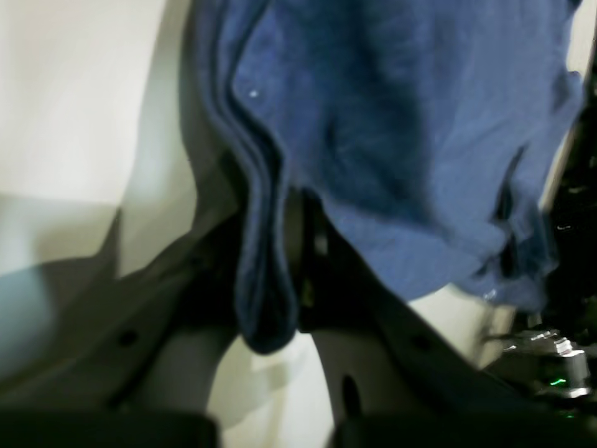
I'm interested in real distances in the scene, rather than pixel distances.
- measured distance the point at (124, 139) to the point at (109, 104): 0.4 inches
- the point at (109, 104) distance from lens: 3.4 inches
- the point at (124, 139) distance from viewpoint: 3.6 inches
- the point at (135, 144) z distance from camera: 3.7 inches
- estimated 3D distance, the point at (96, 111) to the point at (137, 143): 0.5 inches
